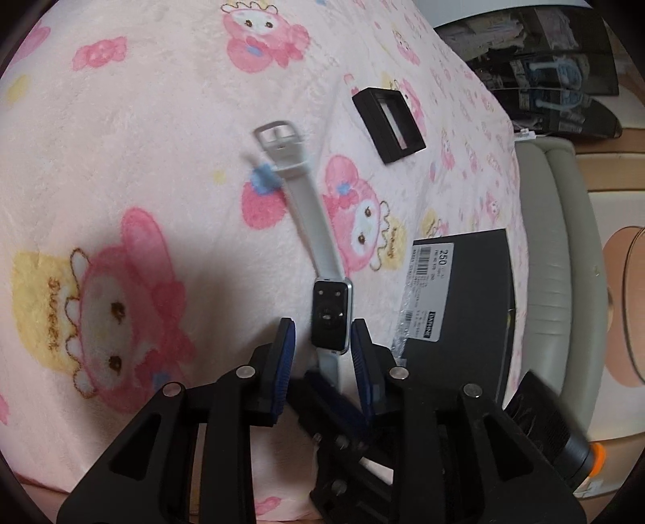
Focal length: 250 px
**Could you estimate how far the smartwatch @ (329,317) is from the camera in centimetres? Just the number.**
13.3

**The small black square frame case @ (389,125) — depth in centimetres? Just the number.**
17.5

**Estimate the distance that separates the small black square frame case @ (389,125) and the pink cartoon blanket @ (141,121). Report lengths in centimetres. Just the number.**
17.6

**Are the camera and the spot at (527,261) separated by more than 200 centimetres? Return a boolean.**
false

